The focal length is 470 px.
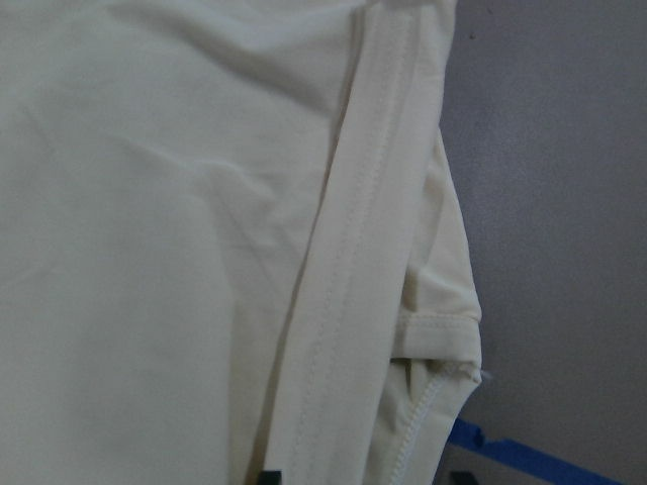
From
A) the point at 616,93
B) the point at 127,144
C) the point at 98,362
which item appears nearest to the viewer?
the point at 98,362

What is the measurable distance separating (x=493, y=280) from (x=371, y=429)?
0.277 feet

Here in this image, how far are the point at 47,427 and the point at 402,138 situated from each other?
0.578 feet

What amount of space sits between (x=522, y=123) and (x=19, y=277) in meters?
0.230

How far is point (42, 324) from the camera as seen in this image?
17.0cm

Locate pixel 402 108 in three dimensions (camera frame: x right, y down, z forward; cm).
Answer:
(3.6, -6.0, 21.4)

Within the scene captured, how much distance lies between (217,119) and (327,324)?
102mm

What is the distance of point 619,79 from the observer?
247 mm

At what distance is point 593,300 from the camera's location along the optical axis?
8.24 inches

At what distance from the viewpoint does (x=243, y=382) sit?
177 millimetres

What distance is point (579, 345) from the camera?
0.203 m

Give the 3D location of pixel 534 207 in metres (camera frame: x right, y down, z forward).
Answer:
(0.098, -0.016, 0.219)

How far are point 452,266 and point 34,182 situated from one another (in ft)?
0.563

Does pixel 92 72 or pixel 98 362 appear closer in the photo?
pixel 98 362

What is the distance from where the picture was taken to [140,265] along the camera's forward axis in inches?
7.13

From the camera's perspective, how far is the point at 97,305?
6.88 inches

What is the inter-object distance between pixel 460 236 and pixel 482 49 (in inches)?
4.21

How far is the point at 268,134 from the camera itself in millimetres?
206

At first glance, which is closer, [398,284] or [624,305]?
[398,284]

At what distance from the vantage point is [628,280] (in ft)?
0.703

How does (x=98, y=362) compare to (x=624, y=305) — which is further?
(x=624, y=305)

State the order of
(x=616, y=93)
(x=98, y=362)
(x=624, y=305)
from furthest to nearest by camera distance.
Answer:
1. (x=616, y=93)
2. (x=624, y=305)
3. (x=98, y=362)

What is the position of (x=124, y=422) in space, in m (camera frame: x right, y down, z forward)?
(-0.070, 0.064, 0.164)
